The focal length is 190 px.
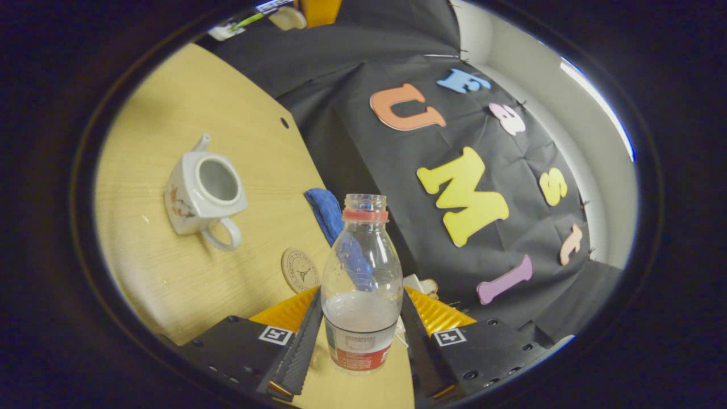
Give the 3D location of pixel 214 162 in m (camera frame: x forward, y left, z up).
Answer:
(0.118, 0.133, 0.048)

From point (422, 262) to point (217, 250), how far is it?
0.68 meters

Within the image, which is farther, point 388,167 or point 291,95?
point 291,95

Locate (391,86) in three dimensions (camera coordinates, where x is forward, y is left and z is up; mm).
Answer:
(837, -157, 816)

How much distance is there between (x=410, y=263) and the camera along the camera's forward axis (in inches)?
26.63

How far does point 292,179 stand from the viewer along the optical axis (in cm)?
46.8

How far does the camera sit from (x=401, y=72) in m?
0.86

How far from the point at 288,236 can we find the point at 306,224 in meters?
0.10

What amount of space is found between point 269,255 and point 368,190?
552 mm

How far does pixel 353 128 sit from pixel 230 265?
0.81 metres

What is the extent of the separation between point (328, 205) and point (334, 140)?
0.48 meters

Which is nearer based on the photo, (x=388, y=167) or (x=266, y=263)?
(x=266, y=263)

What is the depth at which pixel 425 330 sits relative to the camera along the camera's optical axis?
0.08 m

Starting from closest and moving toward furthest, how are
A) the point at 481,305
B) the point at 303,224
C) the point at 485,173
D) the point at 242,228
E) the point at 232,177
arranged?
the point at 232,177 < the point at 242,228 < the point at 303,224 < the point at 481,305 < the point at 485,173

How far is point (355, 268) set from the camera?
0.11 m

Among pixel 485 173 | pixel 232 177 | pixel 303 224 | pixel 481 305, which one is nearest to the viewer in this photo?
pixel 232 177

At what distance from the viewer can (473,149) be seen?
72.2 centimetres

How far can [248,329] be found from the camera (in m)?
0.06

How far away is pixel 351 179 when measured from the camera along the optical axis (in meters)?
0.76

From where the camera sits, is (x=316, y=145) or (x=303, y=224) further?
(x=316, y=145)

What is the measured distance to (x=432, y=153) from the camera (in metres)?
0.74

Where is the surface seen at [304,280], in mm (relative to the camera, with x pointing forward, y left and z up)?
(264, 96, -130)

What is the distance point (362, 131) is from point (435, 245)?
644mm
